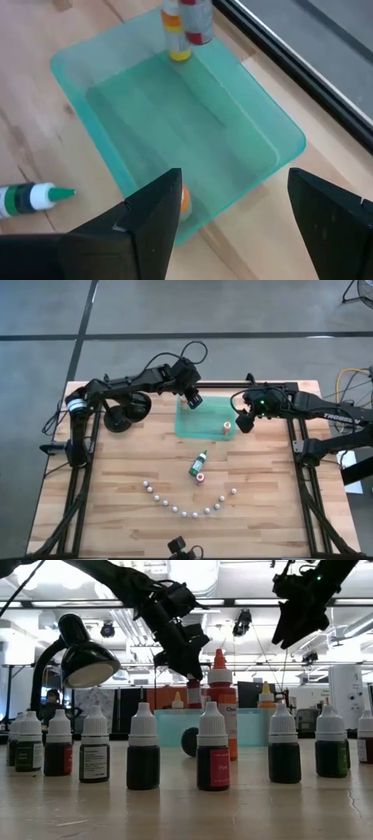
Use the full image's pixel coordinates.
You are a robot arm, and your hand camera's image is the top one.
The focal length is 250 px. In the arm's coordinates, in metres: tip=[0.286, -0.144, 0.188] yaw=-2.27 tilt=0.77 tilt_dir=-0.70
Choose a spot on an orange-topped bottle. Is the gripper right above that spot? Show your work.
Orange-topped bottle: pixel (173, 30)
Going straight down, the gripper lands at: (227, 225)
Offset right in the image ≈ -0.066 m
Offset up in the image ≈ 0.220 m
Image right, in the arm's axes = (cos(yaw), sin(yaw)) = (cos(-2.27), sin(-2.27)) = (-0.644, -0.765)
Image up, in the arm's axes = (-sin(yaw), cos(yaw)) = (0.765, -0.644)
Move = offset right · image right + offset up · image up = -0.066 · (-0.644, -0.765) + 0.220 · (0.765, -0.644) = (0.211, -0.091) m
Target = tip + move = (0.286, -0.144) + (0.211, -0.091) = (0.497, -0.235) m
Length of the move = √(0.211² + (-0.091)²) = 0.230 m
Lined up (within 0.02 m)? 0.230 ≥ 0.02, so no
